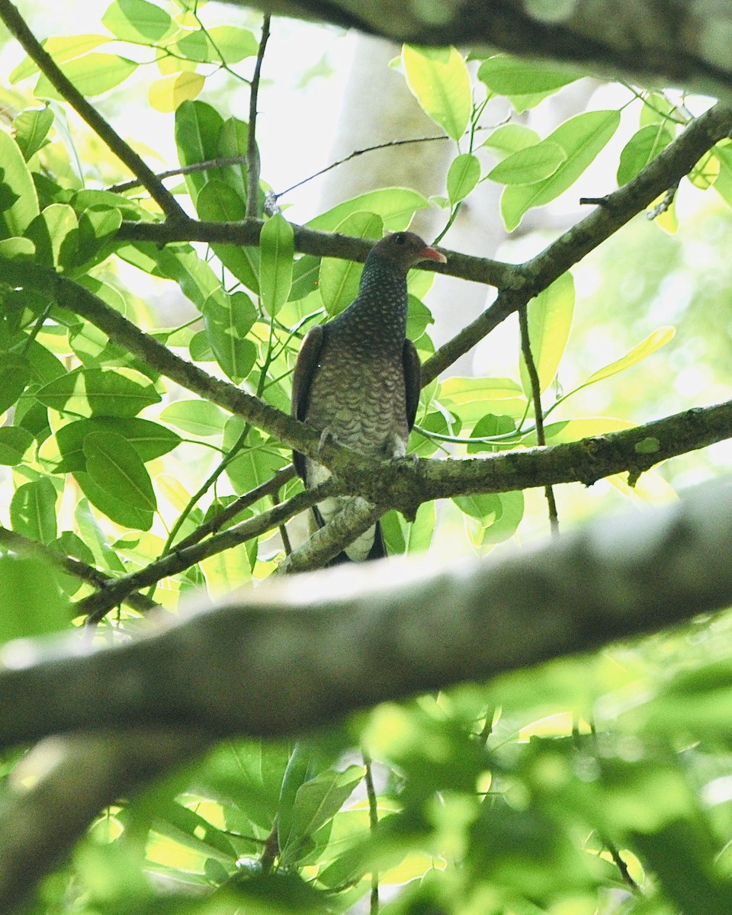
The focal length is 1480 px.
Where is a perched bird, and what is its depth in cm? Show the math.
Position in the image: (363, 374)
Endpoints: (333, 561), (393, 234)
Apparent size = sqrt((393 - 333)^2 + (561 - 234)^2) = 332 px
Physical size ≈ 28.0 cm
Depth = focal length * physical size / apparent size = 1480 * 28.0 / 332 = 124.8 cm
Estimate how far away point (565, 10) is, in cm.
47.0
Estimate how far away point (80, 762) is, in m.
0.440
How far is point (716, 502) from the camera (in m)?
0.428
